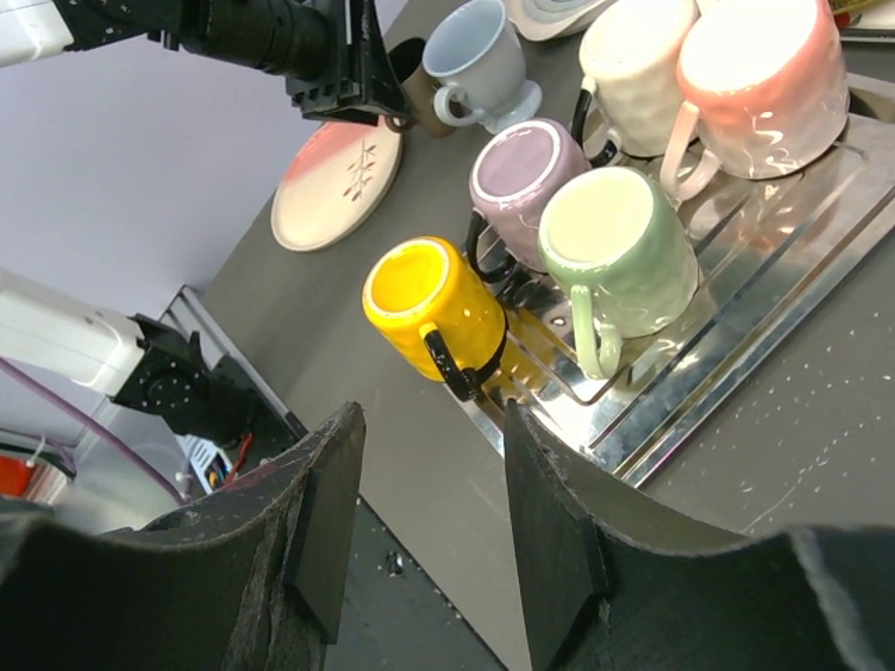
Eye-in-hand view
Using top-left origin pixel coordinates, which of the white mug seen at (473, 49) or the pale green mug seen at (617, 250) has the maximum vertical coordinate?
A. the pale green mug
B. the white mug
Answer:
A.
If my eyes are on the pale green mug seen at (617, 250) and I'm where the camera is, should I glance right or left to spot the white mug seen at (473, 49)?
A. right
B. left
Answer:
B.
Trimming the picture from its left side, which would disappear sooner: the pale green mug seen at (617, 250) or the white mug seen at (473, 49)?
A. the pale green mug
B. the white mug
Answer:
B.
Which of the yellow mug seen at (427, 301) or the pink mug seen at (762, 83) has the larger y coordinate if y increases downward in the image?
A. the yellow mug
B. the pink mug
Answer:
A.
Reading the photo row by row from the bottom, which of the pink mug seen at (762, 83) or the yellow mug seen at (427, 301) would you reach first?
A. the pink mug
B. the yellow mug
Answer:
B.
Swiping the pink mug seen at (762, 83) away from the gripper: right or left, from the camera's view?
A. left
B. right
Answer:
B.
